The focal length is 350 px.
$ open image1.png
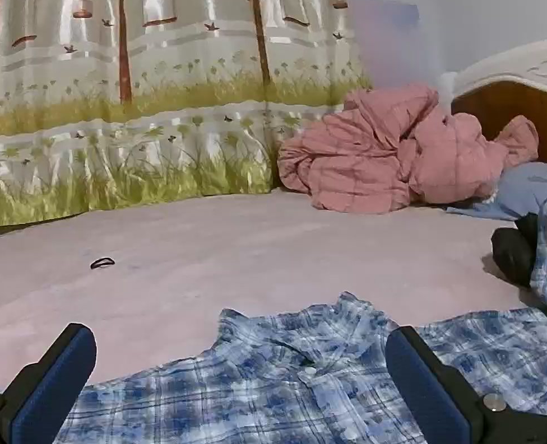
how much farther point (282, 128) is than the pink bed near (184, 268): 0.62 m.
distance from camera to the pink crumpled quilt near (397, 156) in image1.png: 0.94 m.
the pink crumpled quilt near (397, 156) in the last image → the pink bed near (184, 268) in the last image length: 0.68 m.
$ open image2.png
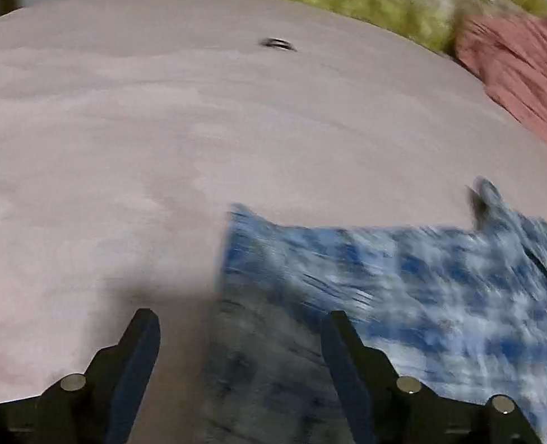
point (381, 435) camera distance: 0.06 m.
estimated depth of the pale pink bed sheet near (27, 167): 0.19 m.
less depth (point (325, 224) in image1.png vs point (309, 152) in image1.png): Point (325, 224) in image1.png.
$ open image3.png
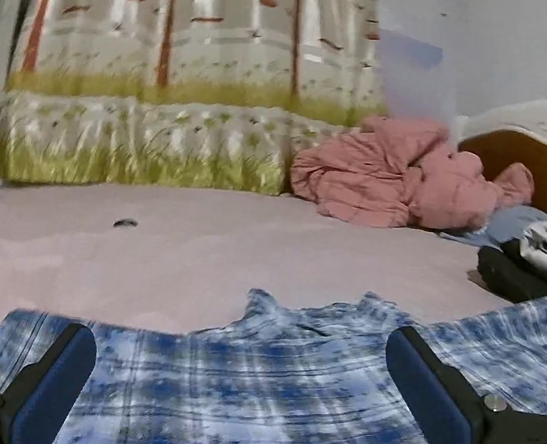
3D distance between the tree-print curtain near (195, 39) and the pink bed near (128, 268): 1.00 m.
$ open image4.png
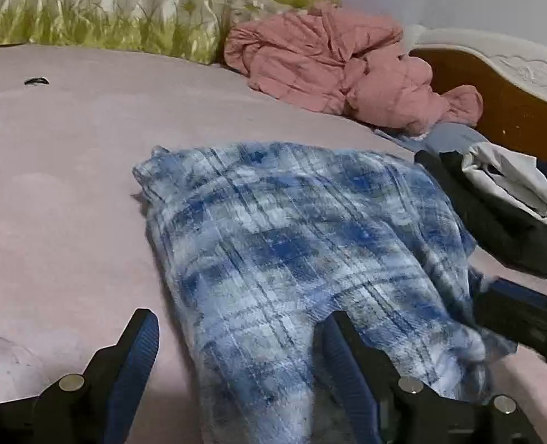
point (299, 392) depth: 0.10 m.
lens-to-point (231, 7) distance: 1.03 m.
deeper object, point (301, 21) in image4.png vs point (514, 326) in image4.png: Point (301, 21) in image4.png.
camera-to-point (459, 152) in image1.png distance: 0.78 m.
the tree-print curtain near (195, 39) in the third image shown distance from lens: 1.13 m.
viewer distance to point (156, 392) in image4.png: 0.14 m.
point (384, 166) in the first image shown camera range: 0.95 m.
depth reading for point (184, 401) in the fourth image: 0.14 m.
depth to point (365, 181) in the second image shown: 0.27 m.
